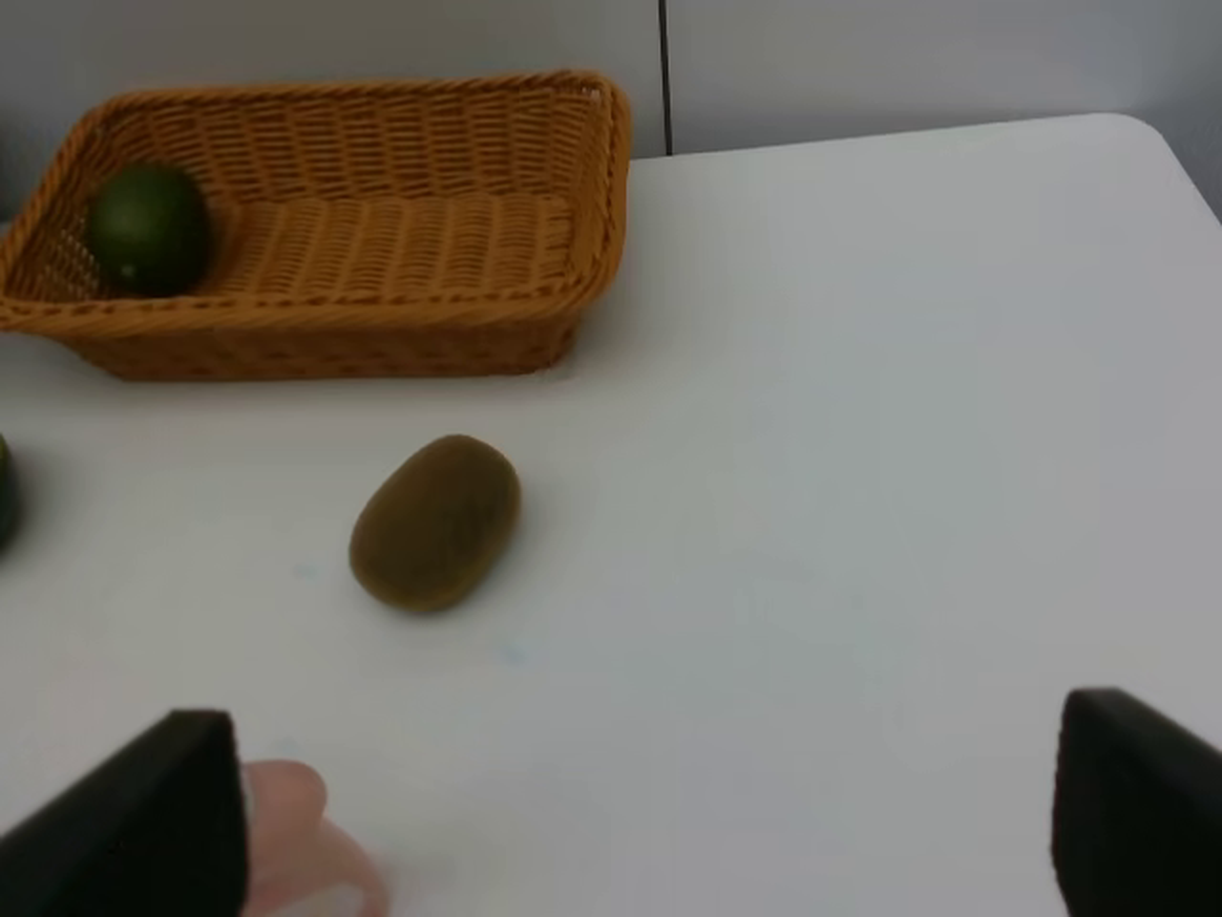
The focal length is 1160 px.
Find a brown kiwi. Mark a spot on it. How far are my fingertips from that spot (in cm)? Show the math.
Where the fingertips would meet: pixel (639, 750), depth ≈ 12.0 cm
Brown kiwi: pixel (434, 522), depth ≈ 45.5 cm
Ahead = object depth − fingertip depth = 45.5 − 12.0 = 33.5 cm
Right of the fingertips ≈ -7.3 cm
Down from the fingertips ≈ -0.6 cm
Straight-line distance = √(ahead² + right² + down²) = √(33.5² + (-7.3)² + (-0.6)²) = 34.3 cm
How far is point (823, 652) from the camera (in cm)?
43.9
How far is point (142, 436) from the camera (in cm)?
55.0
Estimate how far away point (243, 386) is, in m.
0.57
